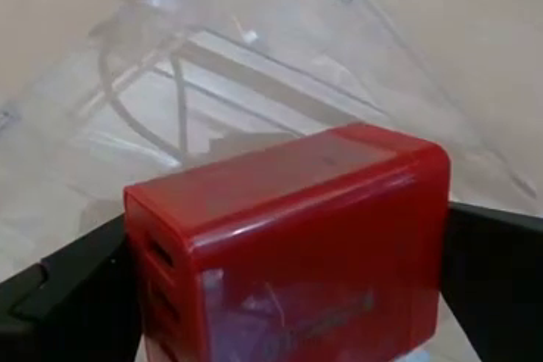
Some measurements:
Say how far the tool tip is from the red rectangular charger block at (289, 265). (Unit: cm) Around 3.1 centimetres.
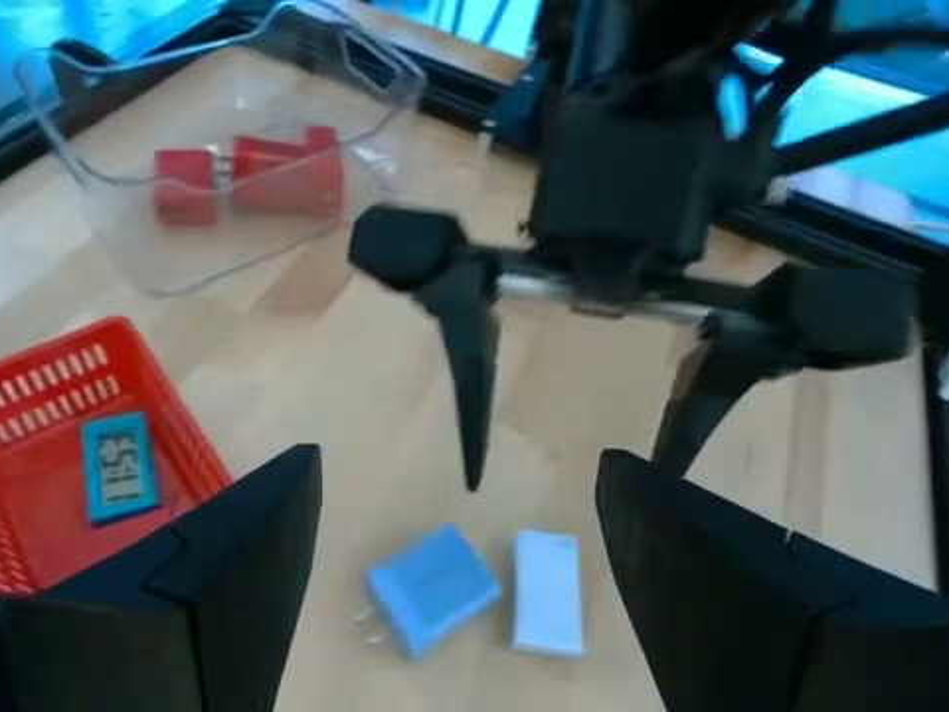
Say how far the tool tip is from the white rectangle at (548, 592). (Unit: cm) Around 26.1 centimetres.
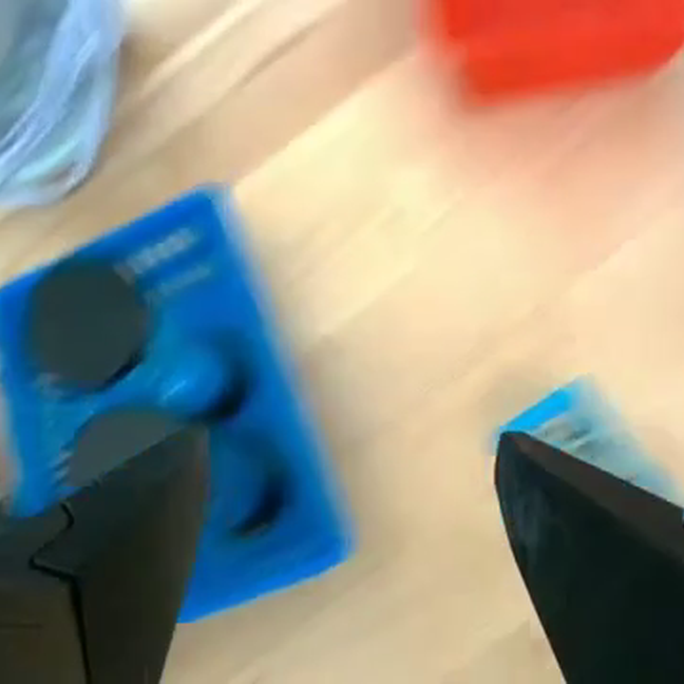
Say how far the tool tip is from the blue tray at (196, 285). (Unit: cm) Around 15.7 centimetres.
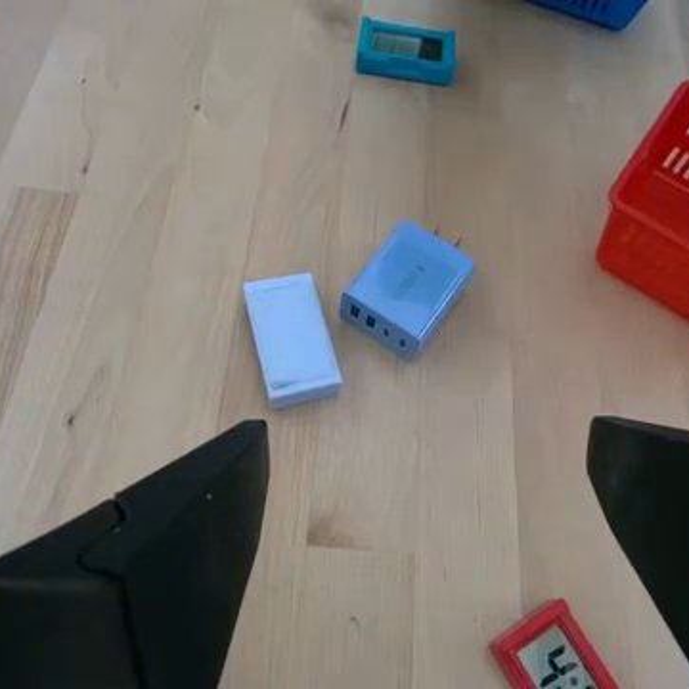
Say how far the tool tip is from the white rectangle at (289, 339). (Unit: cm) Around 19.3 centimetres.
